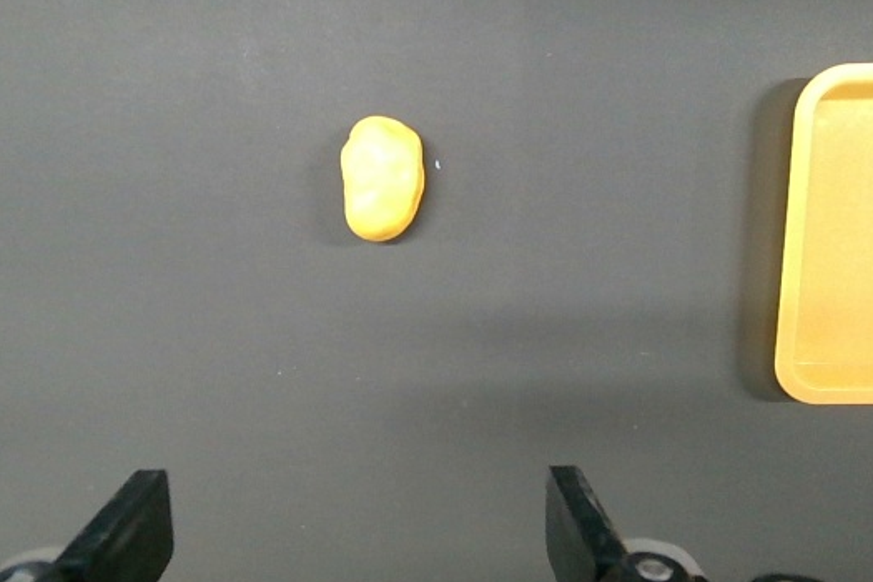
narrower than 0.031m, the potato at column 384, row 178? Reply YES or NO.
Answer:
NO
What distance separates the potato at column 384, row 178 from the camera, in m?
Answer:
Estimated at 0.470m.
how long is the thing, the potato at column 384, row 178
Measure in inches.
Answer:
About 3.6in, I think.
